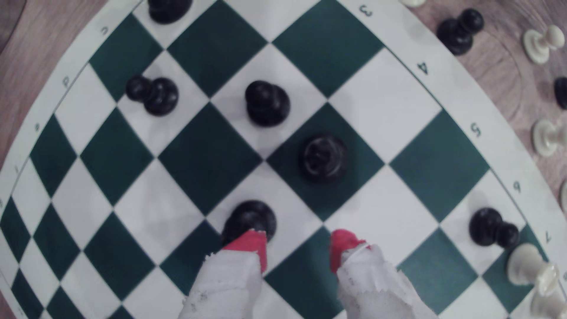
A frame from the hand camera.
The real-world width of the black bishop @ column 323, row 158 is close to 1.8 cm.
